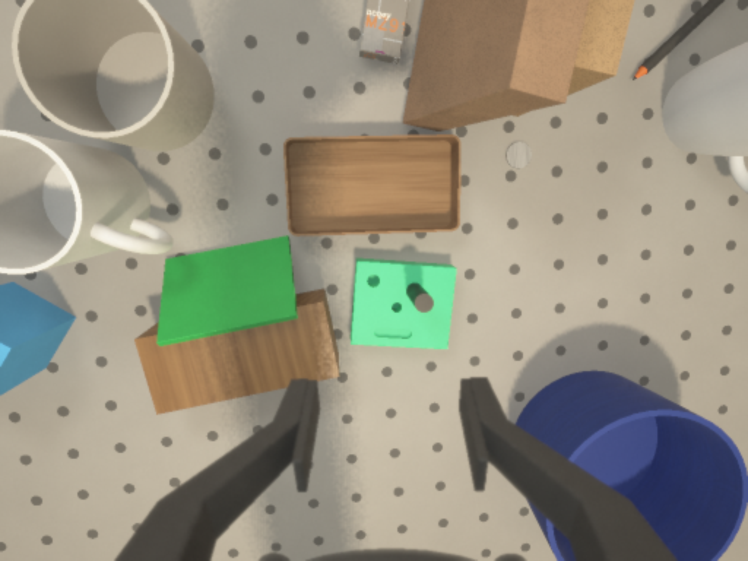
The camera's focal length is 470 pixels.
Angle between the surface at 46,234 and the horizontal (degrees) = 90
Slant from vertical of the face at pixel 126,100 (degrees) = 90
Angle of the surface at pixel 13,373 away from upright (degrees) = 0
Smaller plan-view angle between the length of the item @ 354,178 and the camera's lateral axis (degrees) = 1
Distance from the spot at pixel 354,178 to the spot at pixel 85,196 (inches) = 7
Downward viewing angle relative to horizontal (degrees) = 78
